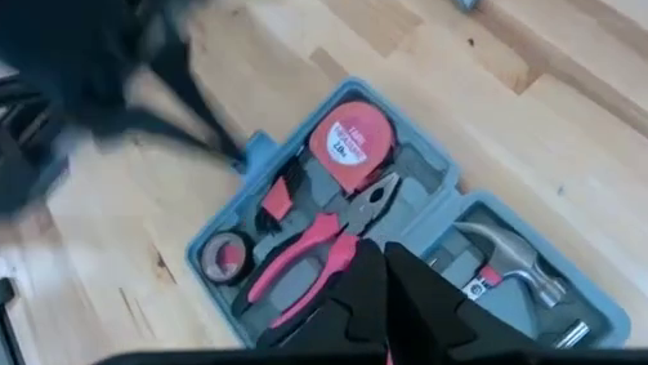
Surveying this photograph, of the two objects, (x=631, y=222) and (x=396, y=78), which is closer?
(x=631, y=222)

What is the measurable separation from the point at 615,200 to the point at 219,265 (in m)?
0.30

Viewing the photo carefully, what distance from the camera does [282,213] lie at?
0.33 meters

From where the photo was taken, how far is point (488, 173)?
291 millimetres

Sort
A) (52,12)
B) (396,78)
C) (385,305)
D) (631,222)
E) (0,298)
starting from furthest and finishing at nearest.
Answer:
(0,298)
(396,78)
(631,222)
(52,12)
(385,305)

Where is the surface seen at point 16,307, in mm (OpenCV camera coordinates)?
(-317, 130, 442)

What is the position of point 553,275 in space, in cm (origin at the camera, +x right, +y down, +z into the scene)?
(14.6, 5.9, 25.4)

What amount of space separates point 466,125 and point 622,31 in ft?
0.40

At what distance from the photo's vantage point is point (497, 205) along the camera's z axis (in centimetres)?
26.5

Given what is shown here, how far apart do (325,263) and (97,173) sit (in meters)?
0.28

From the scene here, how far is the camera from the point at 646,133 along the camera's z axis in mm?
257

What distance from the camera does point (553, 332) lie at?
0.25 meters

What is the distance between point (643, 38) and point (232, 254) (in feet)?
1.12

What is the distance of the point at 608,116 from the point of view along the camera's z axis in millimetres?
269

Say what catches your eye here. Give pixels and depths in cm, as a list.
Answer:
- hammer (504, 258): 25.9 cm
- red tape measure (347, 138): 31.6 cm

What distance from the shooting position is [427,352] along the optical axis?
68 millimetres

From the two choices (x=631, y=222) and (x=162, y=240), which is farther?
(x=162, y=240)

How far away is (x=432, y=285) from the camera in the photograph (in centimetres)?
8.0
